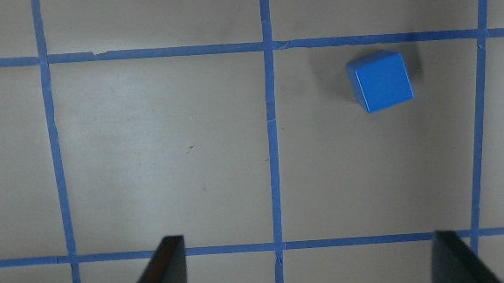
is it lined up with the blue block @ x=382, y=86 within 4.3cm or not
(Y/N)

N

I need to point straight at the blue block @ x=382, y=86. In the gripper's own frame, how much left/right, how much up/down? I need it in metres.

0.092 right, 0.040 up

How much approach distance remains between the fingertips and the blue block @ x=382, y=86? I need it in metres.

0.249

